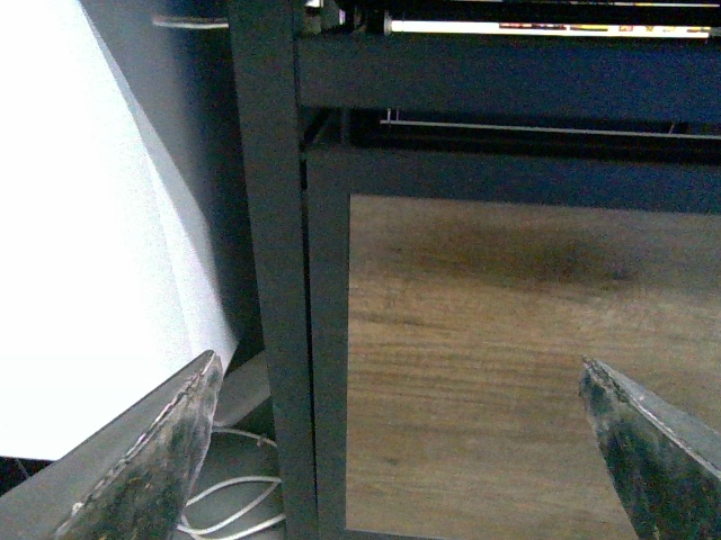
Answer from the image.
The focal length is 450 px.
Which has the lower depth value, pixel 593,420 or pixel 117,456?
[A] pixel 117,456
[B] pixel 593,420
A
